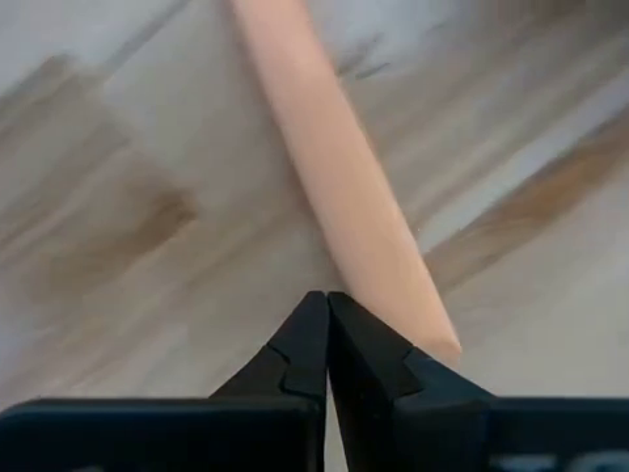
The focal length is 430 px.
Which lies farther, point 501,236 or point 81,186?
point 501,236

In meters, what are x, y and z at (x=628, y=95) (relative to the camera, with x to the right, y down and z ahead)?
(0.081, -0.036, 0.112)

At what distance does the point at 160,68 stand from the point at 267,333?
0.068 m

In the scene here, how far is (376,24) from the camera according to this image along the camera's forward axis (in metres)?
0.095

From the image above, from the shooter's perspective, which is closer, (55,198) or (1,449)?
(1,449)

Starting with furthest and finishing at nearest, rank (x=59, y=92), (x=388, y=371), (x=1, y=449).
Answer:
(x=59, y=92), (x=388, y=371), (x=1, y=449)

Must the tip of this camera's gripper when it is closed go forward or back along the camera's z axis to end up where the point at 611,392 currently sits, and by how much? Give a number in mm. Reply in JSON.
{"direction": "forward", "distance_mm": 32}

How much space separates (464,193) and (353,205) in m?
0.031

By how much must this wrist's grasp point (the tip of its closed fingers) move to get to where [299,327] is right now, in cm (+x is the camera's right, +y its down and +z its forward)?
(-0.8, -0.3, -2.9)

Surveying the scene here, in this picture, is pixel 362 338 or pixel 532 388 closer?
pixel 362 338

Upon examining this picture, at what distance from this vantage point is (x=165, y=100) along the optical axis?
0.297 feet

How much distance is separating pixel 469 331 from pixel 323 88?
0.079m

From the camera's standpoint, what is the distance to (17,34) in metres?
0.082

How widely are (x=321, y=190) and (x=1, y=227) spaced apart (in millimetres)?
72

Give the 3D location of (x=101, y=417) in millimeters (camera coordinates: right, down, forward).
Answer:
(-17, 14, 33)

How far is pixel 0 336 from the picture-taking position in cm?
9.8

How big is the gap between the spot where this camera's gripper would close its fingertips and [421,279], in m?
0.024

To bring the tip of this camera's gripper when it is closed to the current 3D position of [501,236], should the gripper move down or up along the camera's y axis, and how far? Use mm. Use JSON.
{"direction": "up", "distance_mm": 20}

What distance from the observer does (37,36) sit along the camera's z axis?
82mm

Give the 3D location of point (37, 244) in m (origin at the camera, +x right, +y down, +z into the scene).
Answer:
(-0.063, 0.002, 0.094)

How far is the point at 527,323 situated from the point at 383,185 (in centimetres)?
6.4

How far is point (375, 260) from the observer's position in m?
0.105

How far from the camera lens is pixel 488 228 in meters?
0.115

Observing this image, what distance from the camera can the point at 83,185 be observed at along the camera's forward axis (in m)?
0.092

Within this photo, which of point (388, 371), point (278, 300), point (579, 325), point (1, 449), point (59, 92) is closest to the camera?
point (1, 449)

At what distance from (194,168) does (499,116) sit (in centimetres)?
7.5

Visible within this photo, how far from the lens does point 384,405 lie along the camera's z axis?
6.2 cm
